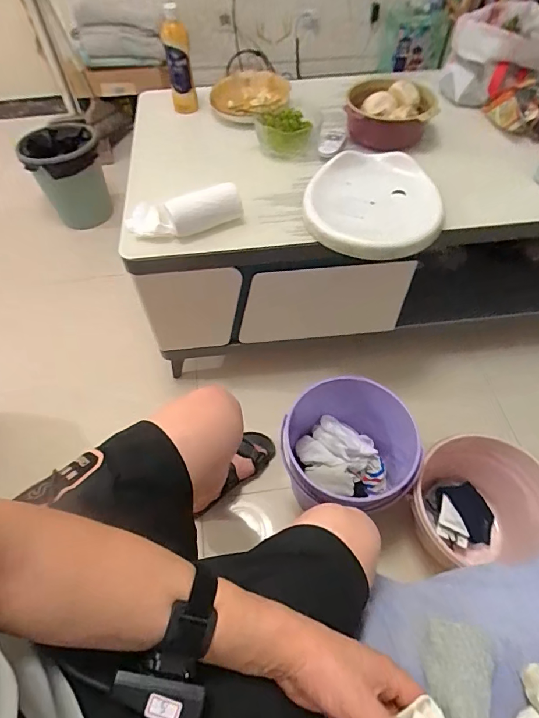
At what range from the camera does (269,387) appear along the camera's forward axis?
1.21m

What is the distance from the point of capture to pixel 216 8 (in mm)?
1828

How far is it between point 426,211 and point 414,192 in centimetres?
6.6

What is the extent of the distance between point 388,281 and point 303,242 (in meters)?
0.23

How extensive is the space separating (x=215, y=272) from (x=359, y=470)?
0.54m

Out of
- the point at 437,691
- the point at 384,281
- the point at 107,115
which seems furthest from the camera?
the point at 107,115

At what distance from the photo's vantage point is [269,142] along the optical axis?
0.94 m

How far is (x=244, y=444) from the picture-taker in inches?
40.02

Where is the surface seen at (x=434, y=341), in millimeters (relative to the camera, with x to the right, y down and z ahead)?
(438, -46, 1112)

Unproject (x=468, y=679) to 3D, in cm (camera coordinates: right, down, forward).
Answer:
(18.4, 29.7, 38.8)

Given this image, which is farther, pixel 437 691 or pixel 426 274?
pixel 426 274

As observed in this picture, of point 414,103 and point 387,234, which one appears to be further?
point 414,103

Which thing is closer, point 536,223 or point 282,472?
point 536,223

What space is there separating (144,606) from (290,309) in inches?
29.26

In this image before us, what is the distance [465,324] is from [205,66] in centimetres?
202.8

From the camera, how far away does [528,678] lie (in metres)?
0.40

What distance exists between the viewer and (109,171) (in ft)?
5.96

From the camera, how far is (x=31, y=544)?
11.47 inches

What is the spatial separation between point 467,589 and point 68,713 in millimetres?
431

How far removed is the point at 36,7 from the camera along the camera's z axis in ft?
5.62

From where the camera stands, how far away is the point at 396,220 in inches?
31.86

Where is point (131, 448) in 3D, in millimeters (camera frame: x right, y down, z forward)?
(-164, 106, 496)

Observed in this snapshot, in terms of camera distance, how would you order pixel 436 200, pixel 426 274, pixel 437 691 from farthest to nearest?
pixel 426 274
pixel 436 200
pixel 437 691
